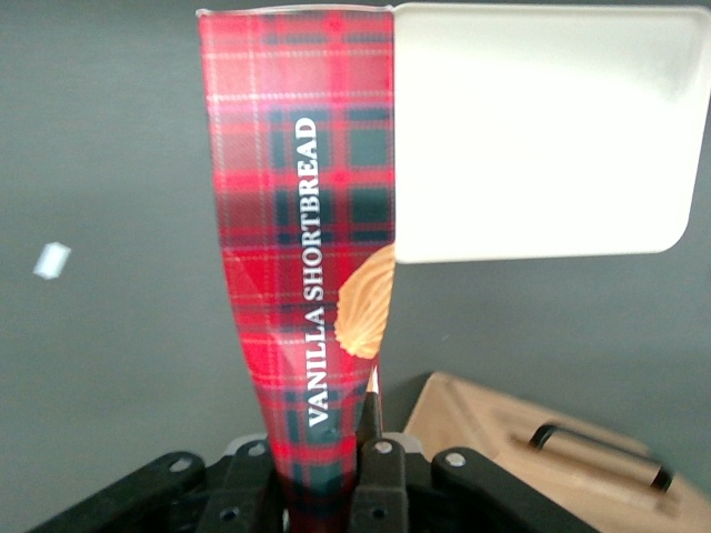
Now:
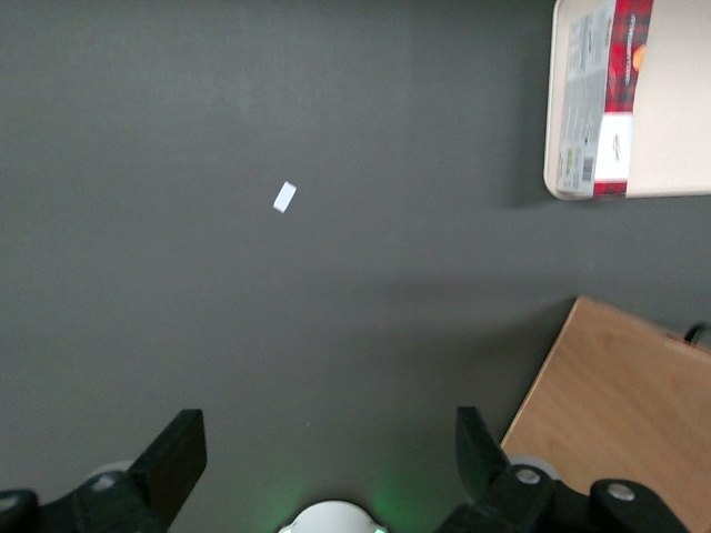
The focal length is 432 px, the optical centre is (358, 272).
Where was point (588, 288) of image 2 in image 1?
[443, 361]
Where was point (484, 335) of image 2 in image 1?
hidden
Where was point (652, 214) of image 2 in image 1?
[512, 277]
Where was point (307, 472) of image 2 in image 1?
out of view
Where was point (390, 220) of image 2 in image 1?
[194, 288]
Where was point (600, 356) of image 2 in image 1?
hidden
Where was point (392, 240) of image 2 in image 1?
[199, 312]
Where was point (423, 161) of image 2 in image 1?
hidden
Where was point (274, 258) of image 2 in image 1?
[47, 336]
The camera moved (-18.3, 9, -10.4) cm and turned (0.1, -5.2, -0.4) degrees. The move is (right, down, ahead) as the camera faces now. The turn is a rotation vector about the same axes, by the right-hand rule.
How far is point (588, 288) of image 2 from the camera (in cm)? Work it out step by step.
Match in image 1: (443, 361)
Lens distortion: small
With the camera's turn undone = (443, 361) rotated by (-0.1, 5.2, 0.4) degrees = (484, 365)
Parallax in x = 484 − 588 = -104 px
Pixels from centre = 484 − 358 = 126 px
Depth = (focal length × move right − pixels from centre × move ahead) ÷ parallax = (432 × (-18.3) − 126 × (-10.4)) ÷ (-104) = (-7905.6 − (-1310.4)) ÷ (-104) = -6595.2 ÷ (-104) = 63.4 cm
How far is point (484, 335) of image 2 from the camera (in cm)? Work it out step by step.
Match in image 1: hidden, so can't triangulate
Estimated depth ≈ 64.3 cm
